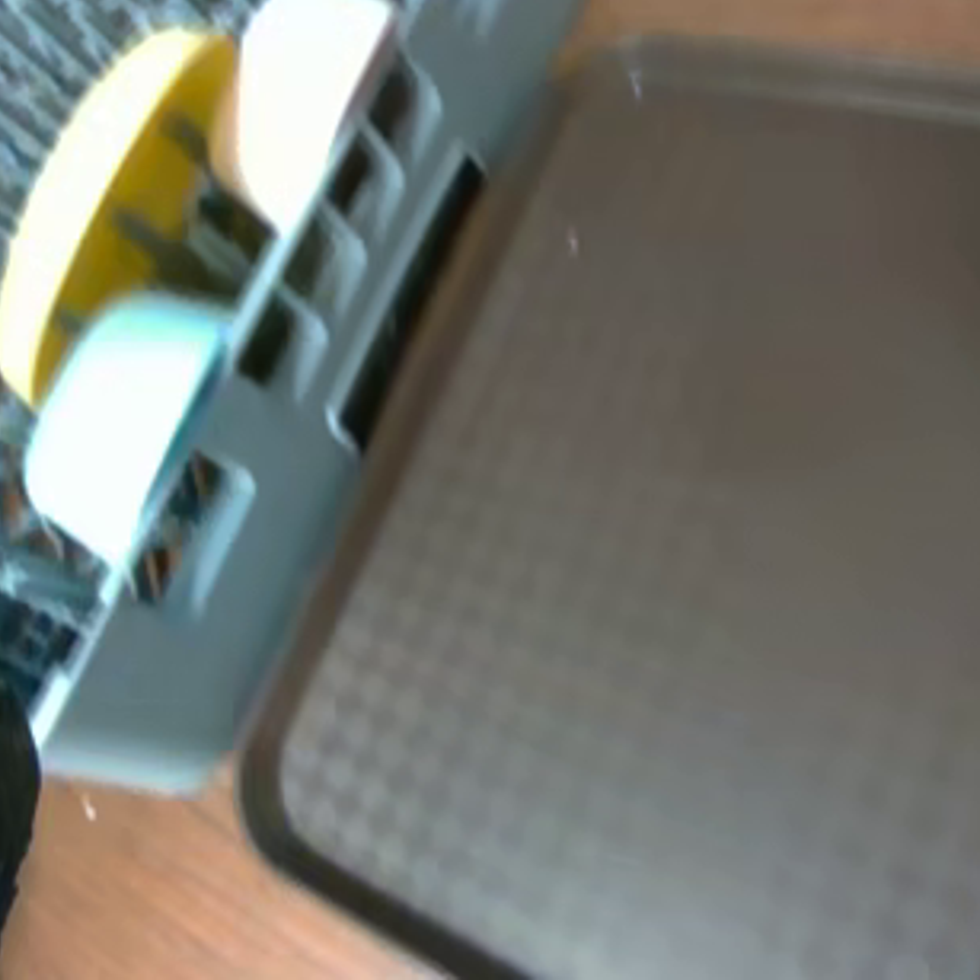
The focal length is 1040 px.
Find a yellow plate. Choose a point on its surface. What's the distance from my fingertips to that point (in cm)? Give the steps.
Where the fingertips would meet: pixel (527, 781), depth ≈ 9.5 cm
Yellow plate: pixel (116, 183), depth ≈ 39.5 cm
Forward = object depth − fingertip depth = 39.5 − 9.5 = 30.0 cm
Right of the fingertips ≈ -15.8 cm
Down from the fingertips ≈ -11.8 cm
Total distance = √(forward² + right² + down²) = √(30.0² + (-15.8)² + (-11.8)²) = 35.9 cm
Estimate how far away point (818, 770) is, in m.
0.36
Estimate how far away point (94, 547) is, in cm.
39.9
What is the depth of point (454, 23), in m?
0.46
